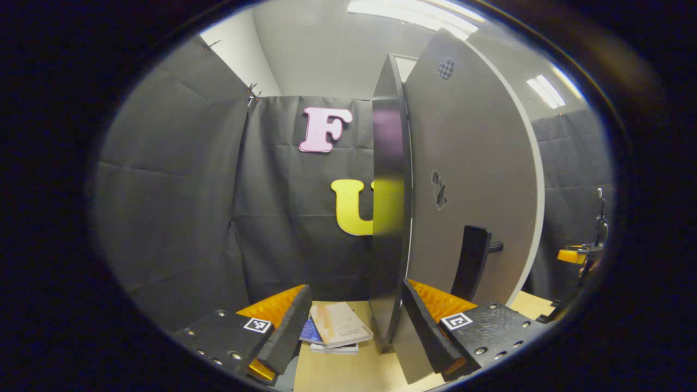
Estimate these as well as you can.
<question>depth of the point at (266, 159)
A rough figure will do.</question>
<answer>85cm</answer>
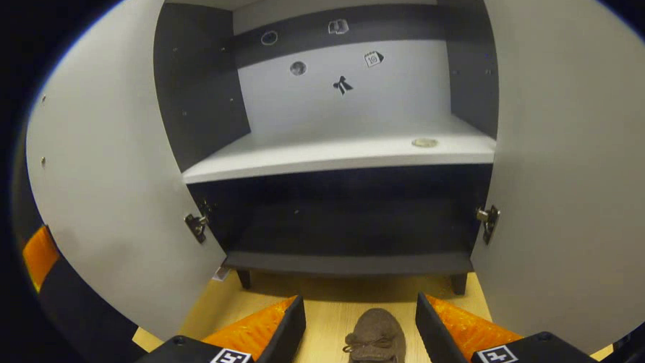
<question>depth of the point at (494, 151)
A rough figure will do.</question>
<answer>21cm</answer>
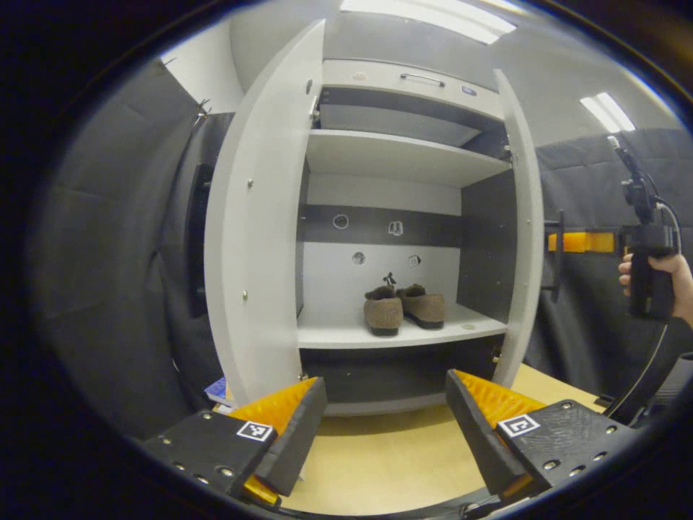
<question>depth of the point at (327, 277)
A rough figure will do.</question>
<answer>66cm</answer>
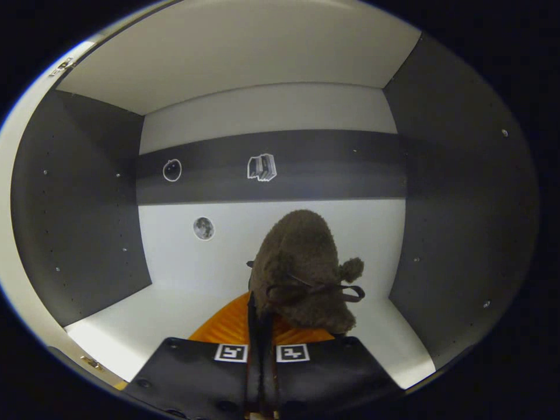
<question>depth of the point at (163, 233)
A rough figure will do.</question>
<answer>30cm</answer>
